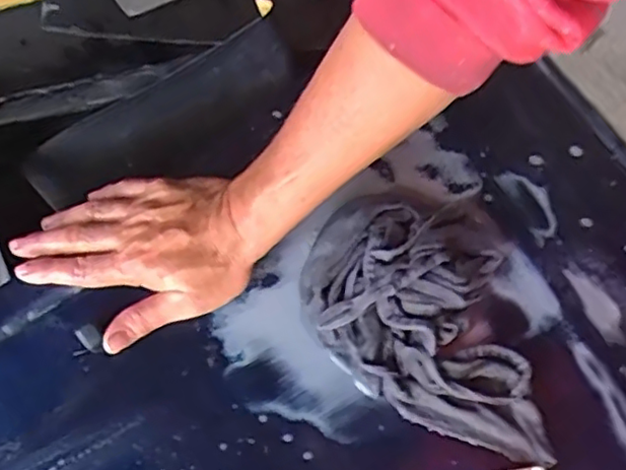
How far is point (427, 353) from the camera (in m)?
0.456
